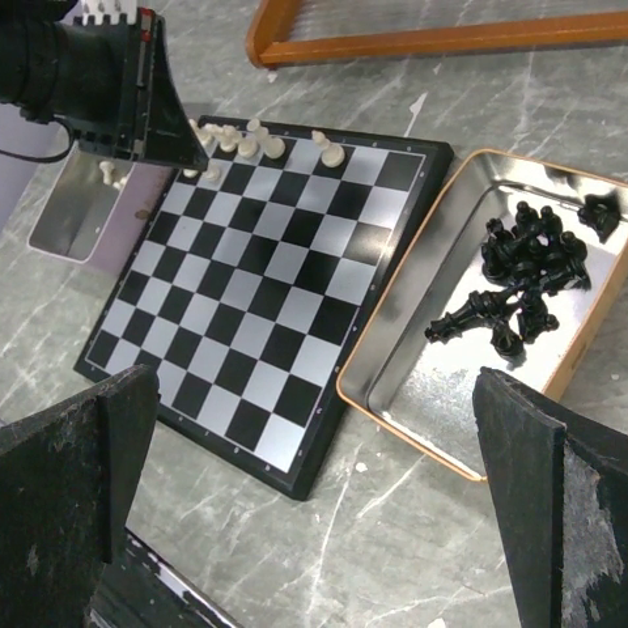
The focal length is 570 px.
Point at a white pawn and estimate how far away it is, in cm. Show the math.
Pixel: (270, 143)
Edge pixels: (249, 122), (281, 155)
Size in pixels = sqrt((281 - 249)^2 + (155 - 122)^2) = 46 px
Real size: about 4.0 cm
Depth = focal length * real size / size in pixels = 570 * 4.0 / 46 = 49.6 cm
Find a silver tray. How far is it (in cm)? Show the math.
Pixel: (408, 378)
Edge pixels: (416, 445), (569, 169)
Size in pixels = sqrt((569 - 416)^2 + (445 - 169)^2) = 316 px
Real size: about 20.3 cm
Depth = focal length * real size / size in pixels = 570 * 20.3 / 316 = 36.6 cm
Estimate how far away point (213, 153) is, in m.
0.55
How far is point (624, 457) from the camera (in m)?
0.08
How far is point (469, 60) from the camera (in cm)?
46.6
